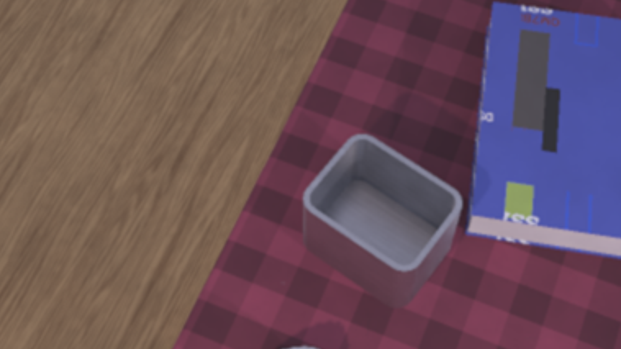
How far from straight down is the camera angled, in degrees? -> 28°
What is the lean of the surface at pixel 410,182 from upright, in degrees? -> 0°
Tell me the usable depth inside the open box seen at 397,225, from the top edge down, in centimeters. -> 6.1 cm
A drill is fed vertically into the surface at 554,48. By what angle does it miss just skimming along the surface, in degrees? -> 90°
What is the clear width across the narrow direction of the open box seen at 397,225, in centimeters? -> 6.6 cm
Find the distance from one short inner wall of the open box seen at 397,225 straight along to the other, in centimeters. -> 8.5 cm
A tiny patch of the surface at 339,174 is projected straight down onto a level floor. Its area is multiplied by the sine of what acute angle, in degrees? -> 0°
